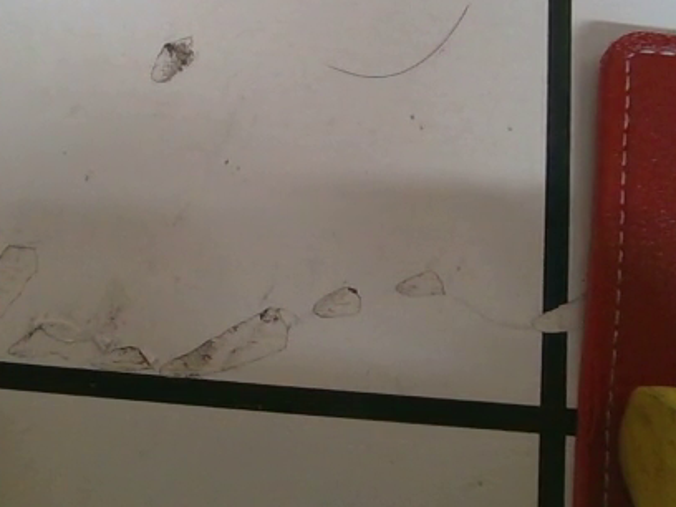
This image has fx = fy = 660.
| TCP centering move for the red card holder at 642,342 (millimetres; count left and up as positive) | (-51, 8) |
